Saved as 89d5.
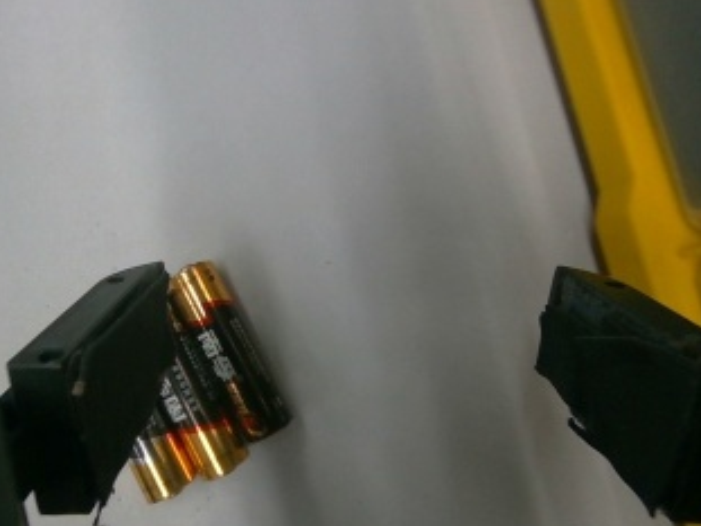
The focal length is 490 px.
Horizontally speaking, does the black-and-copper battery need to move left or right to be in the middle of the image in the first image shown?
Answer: Right.
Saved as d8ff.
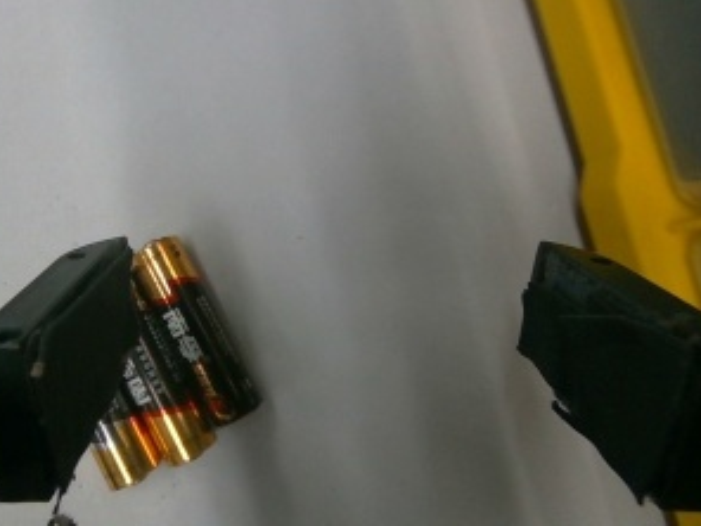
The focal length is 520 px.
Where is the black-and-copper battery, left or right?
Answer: Left.
